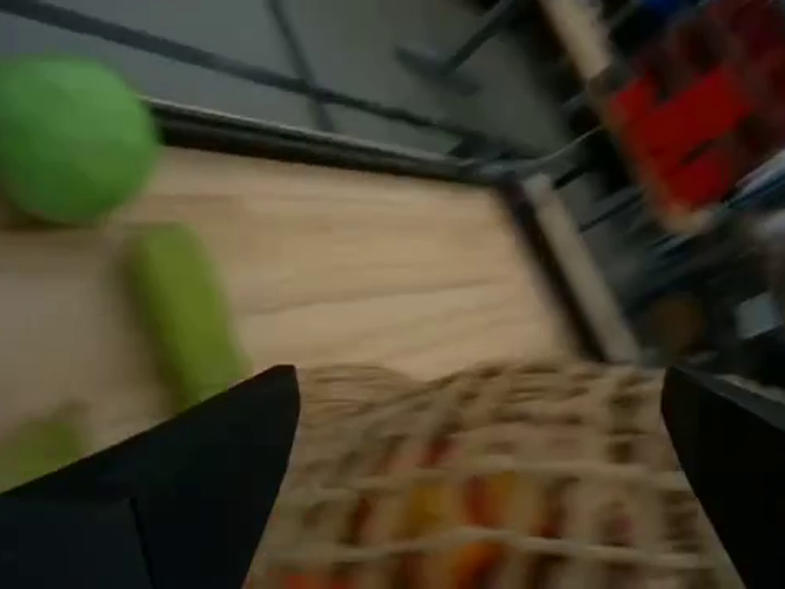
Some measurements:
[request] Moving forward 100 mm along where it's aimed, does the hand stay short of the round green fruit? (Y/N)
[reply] Y.
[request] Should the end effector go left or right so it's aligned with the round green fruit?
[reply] left
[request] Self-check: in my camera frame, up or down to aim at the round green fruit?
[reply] up
